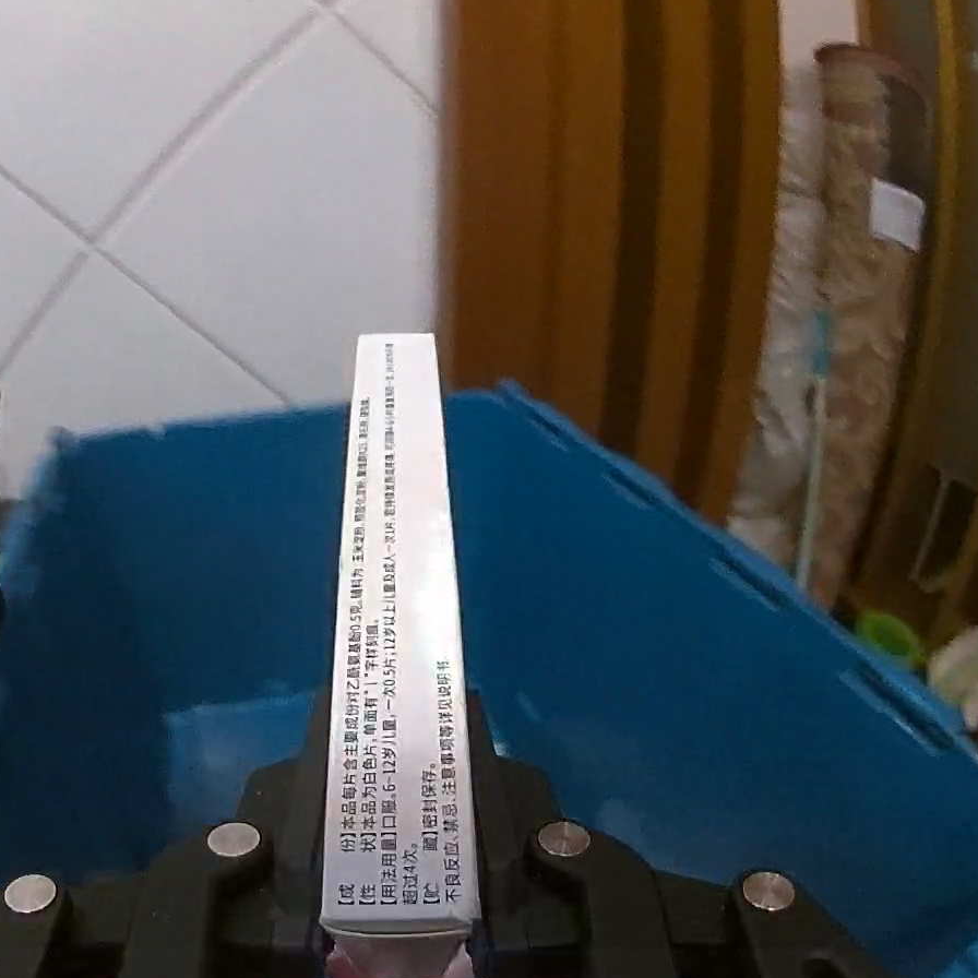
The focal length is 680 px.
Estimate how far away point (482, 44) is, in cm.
64.3
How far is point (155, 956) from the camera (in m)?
0.06
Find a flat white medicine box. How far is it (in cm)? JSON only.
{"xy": [402, 618], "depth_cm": 10.3}
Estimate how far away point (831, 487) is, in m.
1.01
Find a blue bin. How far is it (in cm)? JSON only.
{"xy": [686, 662], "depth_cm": 35.6}
